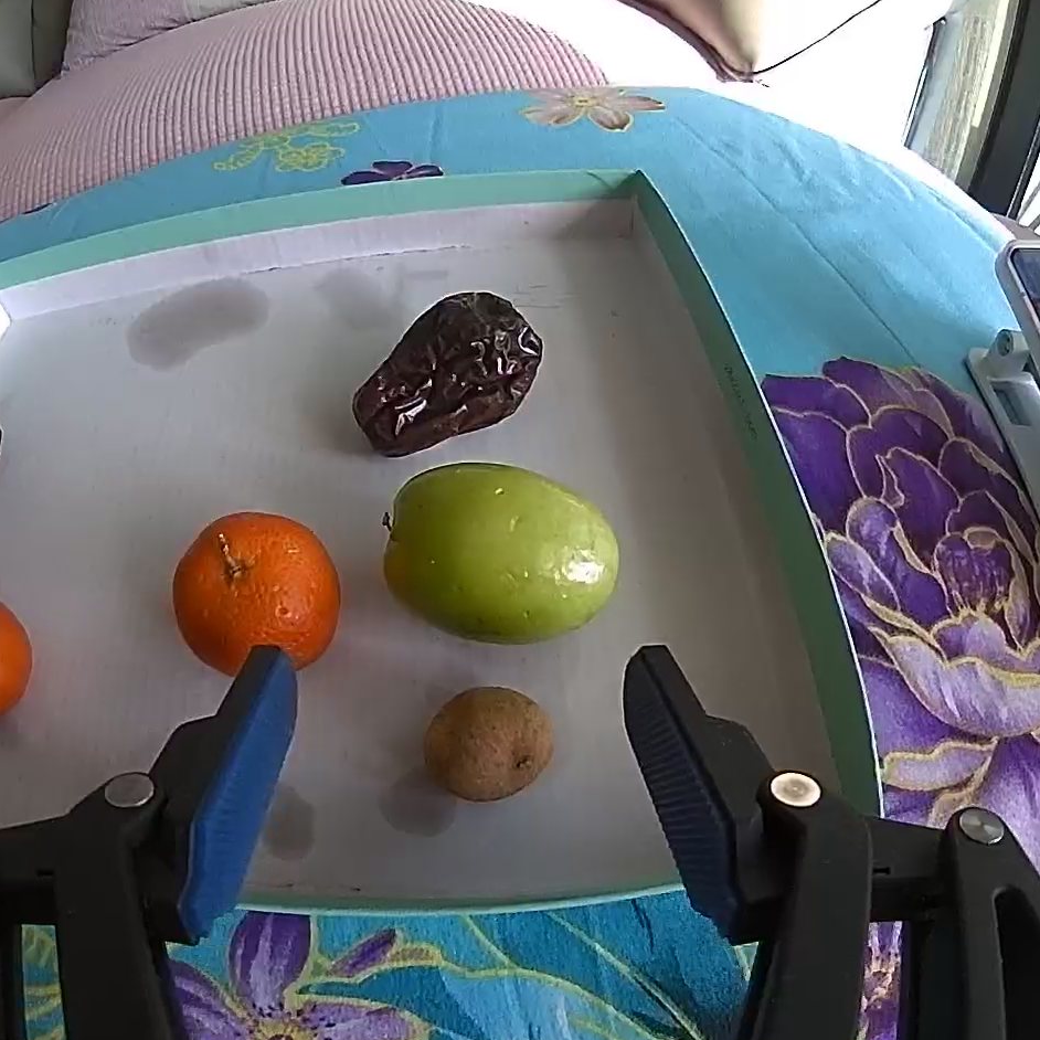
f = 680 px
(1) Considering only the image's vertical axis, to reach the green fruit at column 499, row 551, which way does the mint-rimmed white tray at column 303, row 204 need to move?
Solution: Down
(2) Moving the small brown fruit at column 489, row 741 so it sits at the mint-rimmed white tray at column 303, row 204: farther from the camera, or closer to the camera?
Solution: Farther
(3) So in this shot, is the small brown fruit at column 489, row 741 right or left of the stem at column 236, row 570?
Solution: Right
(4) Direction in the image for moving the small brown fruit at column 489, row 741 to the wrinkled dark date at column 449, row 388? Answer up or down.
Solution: Up
